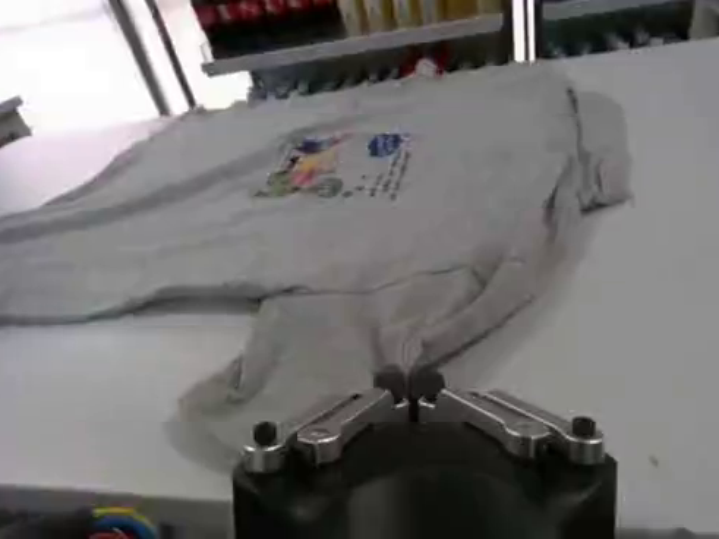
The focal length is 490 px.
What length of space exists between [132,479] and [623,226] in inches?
12.29

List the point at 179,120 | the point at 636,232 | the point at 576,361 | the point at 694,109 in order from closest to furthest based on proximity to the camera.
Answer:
the point at 576,361
the point at 636,232
the point at 694,109
the point at 179,120

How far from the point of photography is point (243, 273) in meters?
0.347

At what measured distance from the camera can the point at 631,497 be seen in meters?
0.170

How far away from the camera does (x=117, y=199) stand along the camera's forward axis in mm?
510

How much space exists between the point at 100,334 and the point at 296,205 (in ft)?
0.588

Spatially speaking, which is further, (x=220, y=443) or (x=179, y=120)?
(x=179, y=120)

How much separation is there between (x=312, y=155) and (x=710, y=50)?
0.473 meters

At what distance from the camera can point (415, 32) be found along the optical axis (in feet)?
4.257

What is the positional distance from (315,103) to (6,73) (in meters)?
2.550

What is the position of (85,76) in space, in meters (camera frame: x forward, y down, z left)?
(2.386, -0.905, 1.286)

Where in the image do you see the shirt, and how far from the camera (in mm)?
(349, 352), 250 mm

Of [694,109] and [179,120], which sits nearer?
[694,109]

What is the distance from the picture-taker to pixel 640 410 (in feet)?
0.647

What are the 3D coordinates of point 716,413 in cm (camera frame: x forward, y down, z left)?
(18.8, 6.0, -14.8)

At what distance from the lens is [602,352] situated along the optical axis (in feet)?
0.742

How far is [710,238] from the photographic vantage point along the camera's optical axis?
0.901 feet

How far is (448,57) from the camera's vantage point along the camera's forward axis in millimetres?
1440
